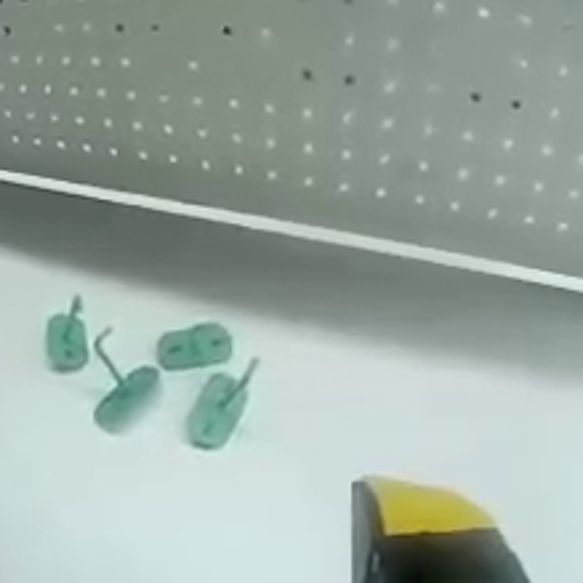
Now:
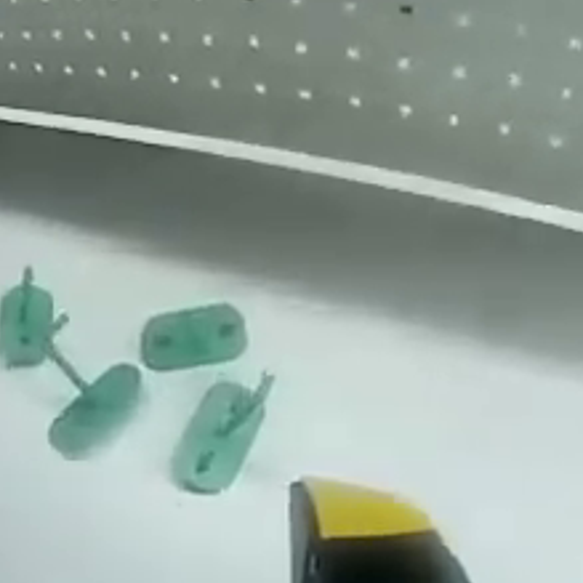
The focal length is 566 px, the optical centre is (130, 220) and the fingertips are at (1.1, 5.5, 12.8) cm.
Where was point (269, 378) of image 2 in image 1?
[250, 368]
